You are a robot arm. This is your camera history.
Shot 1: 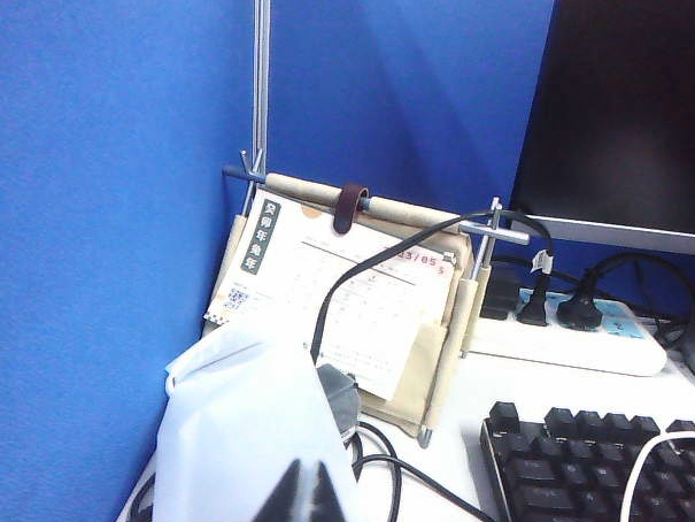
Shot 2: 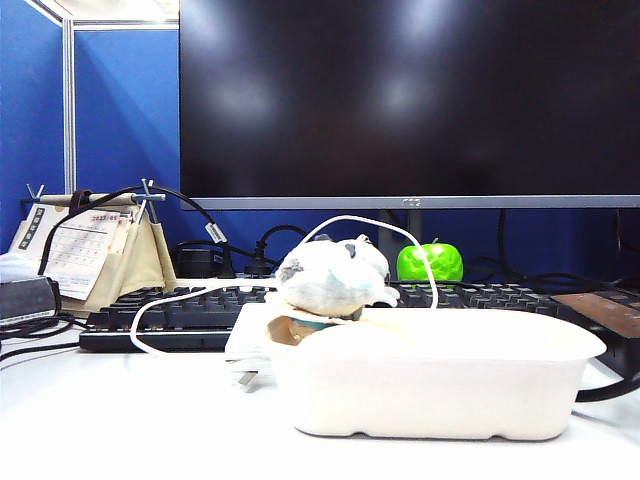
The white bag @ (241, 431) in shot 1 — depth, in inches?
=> 11.0 inches.
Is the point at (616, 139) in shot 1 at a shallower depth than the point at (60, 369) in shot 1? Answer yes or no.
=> No.
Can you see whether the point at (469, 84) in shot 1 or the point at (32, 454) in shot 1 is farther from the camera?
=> The point at (469, 84) in shot 1.
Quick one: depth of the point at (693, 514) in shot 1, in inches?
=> 11.1 inches.
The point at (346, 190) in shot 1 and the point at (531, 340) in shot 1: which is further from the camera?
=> The point at (531, 340) in shot 1.
